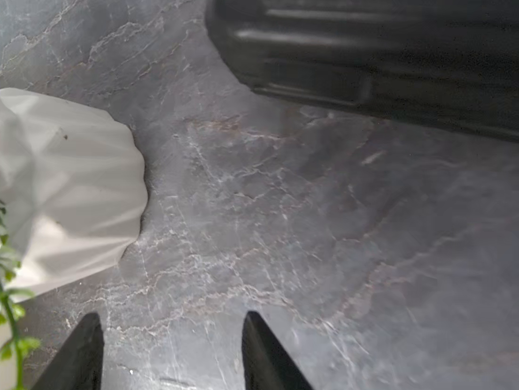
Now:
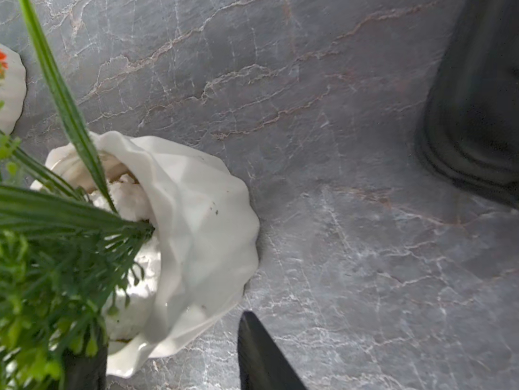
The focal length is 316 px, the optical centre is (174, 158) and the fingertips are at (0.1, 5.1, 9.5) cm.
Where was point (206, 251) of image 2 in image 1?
[52, 170]
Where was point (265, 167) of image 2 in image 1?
[142, 116]
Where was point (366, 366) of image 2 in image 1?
[231, 280]
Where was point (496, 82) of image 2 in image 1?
out of view
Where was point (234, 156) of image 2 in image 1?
[118, 112]
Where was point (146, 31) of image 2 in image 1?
[39, 7]
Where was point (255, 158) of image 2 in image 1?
[134, 110]
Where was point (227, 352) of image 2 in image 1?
[124, 295]
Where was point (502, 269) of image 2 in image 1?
[325, 169]
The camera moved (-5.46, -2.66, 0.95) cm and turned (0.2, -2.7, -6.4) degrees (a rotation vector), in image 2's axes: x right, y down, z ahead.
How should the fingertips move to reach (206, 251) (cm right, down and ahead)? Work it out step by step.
Match in image 1: (52, 170)
Lens distortion: small
Without the rotation = (52, 170) rotated by (-0.2, 2.7, 6.4) degrees = (68, 158)
Shift in x = 68 − 206 = -138 px
Pixels from centre = 68 − 174 = -106 px
Depth = (focal length × move right − pixels from centre × move ahead) ÷ shift = (316 × (-5.46) − (-106) × 0.95) ÷ (-138) = (-1725.36 − (-100.7)) ÷ (-138) = -1624.66 ÷ (-138) = 11.8 cm
Right of the camera ≈ 1.2 cm
Down from the camera ≈ 3.2 cm
From the fingertips = (right, down, depth) − fingertips = (1.2, 3.2, 11.8) − (0.1, 5.1, 9.5) = (1.1, -1.9, 2.3) cm
Is that point where the fingertips would close? no
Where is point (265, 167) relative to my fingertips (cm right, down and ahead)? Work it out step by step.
Match in image 1: (142, 116)
Lens distortion: small
Without the rotation = (142, 116) rotated by (-0.2, 2.7, 6.4) degrees = (162, 115)
Shift in x = 162 − 265 = -103 px
Pixels from centre = 162 − 174 = -12 px
Depth = (focal length × move right − pixels from centre × move ahead) ÷ shift = (316 × (-5.46) − (-12) × 0.95) ÷ (-103) = (-1725.36 − (-11.4)) ÷ (-103) = -1713.96 ÷ (-103) = 16.6 cm
Right of the camera = (x − centre x) × depth ÷ focal length = (265 − 174) × 16.6 ÷ 316 = 4.8 cm
Down from the camera = (y − centre y) × depth ÷ focal length = (167 − 158) × 16.6 ÷ 316 = 0.5 cm
From the fingertips = (right, down, depth) − fingertips = (4.8, 0.5, 16.6) − (0.1, 5.1, 9.5) = (4.7, -4.6, 7.1) cm
Is that point where the fingertips would close? no
